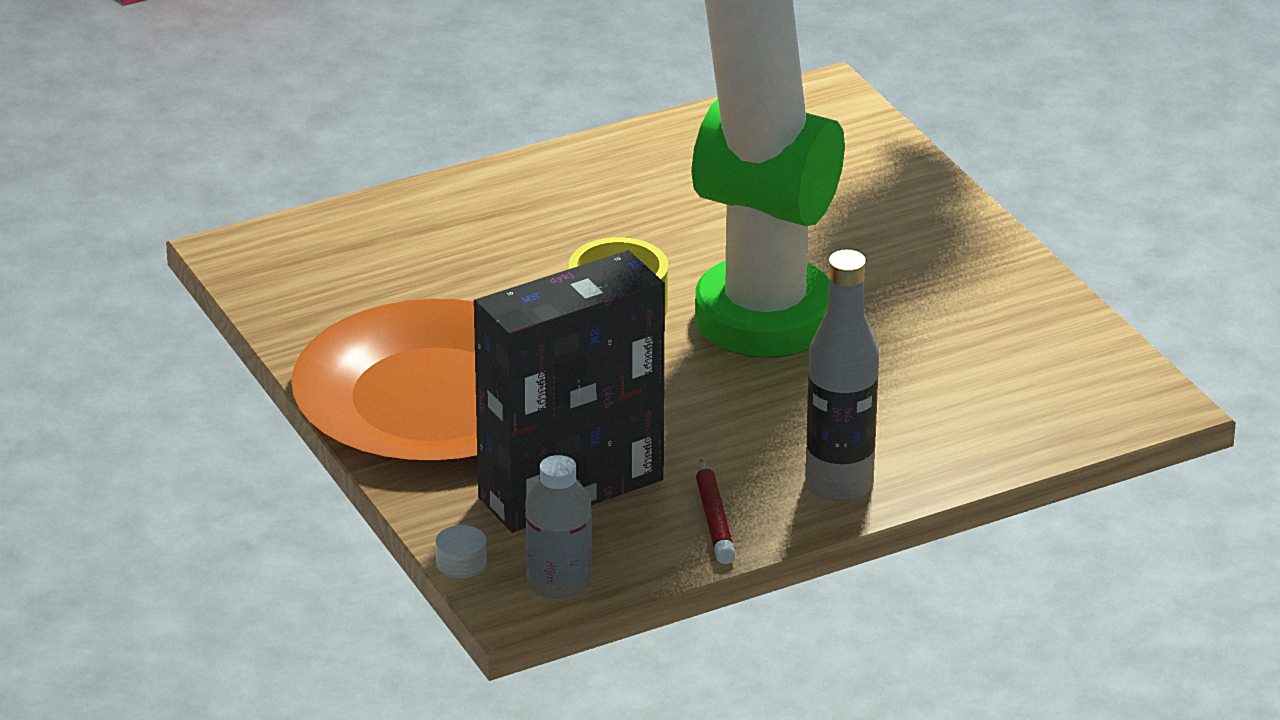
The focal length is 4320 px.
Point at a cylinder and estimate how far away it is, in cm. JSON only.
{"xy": [461, 551], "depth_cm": 365.2}
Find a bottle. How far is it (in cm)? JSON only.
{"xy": [842, 389], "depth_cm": 368.6}
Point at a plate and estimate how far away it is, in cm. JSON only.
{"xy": [395, 380], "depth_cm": 389.6}
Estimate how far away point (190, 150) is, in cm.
580.9
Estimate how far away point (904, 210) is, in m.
4.140
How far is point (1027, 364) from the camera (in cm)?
392.7
